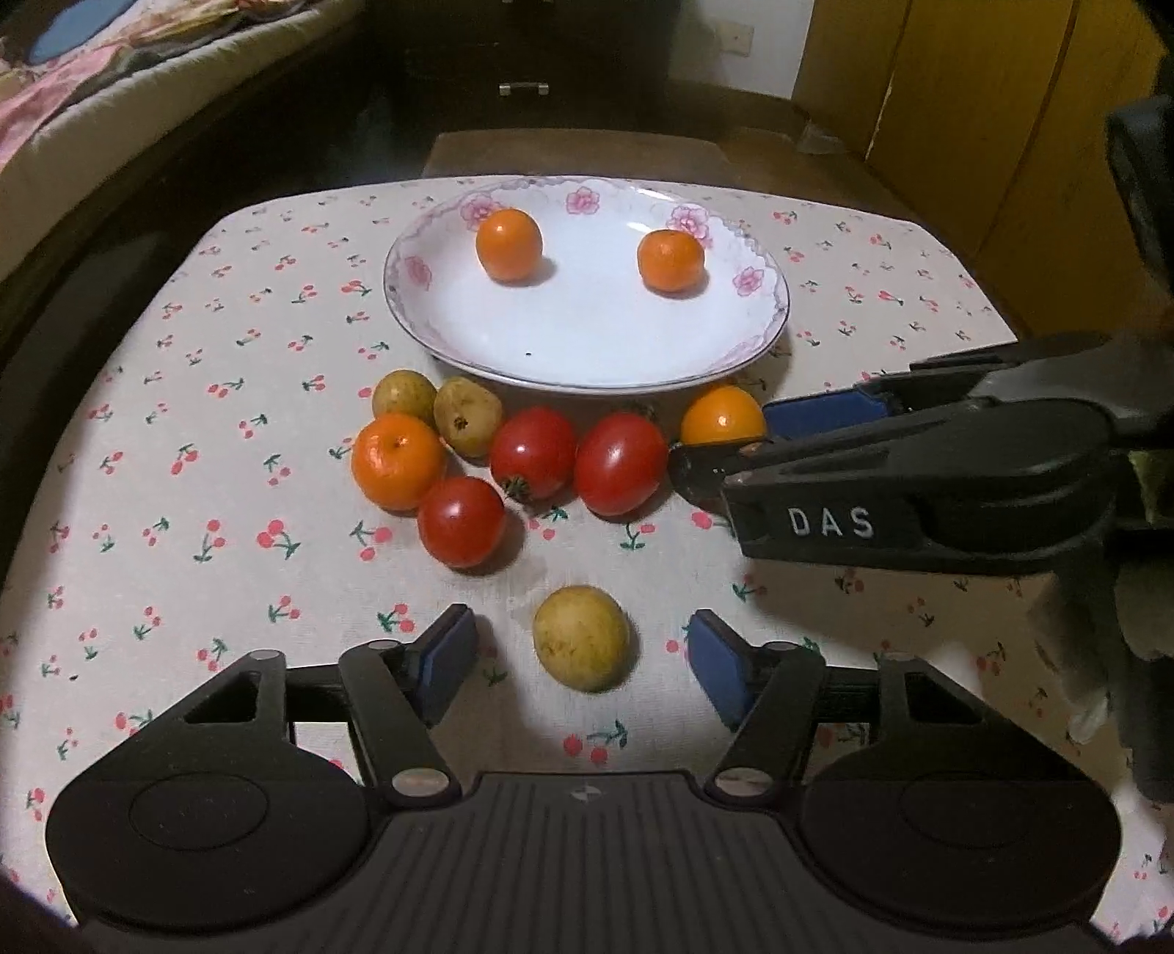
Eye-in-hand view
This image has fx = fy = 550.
To keep the yellowish fruit at (580, 627) from colliding with the smooth orange at (397, 459), which sideways direction in the image should it not be moved, right or left?
left
To bring the cherry-print cloth at (202, 525) to the middle of the view, should the viewport pan left or right?
left
If a line-scan sensor read this frame column by column starting from the right edge, which would it capture first, the yellowish fruit at (580, 627) or the smooth orange at (397, 459)?
the yellowish fruit
